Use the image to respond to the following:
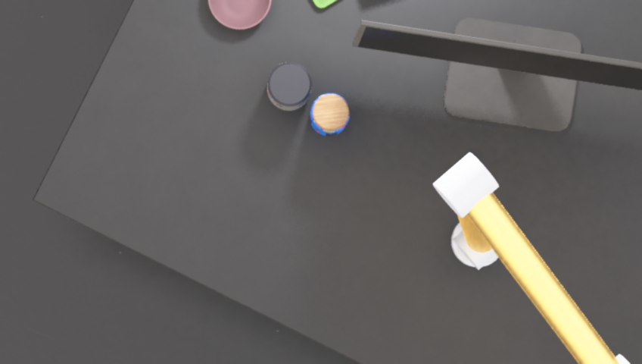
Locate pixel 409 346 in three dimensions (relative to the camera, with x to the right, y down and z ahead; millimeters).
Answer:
(151, 280, 4255)

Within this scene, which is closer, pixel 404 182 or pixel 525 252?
pixel 525 252

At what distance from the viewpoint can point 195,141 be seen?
4260 mm

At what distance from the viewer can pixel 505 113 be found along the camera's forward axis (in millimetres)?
4265

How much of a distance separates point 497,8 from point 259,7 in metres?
0.407

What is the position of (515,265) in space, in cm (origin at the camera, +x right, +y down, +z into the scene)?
(29.1, 12.4, 375.1)

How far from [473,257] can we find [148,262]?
97.3 cm

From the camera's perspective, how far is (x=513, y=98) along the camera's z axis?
4266 mm

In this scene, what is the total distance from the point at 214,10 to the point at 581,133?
659mm

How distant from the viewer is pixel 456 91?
13.991ft

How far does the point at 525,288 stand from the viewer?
3776mm

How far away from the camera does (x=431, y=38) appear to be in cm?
384.9

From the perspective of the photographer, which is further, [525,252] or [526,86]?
[526,86]

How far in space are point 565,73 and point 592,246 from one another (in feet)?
1.138

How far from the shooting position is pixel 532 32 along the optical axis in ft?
14.014

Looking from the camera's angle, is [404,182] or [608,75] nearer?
[608,75]

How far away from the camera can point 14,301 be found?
16.071ft
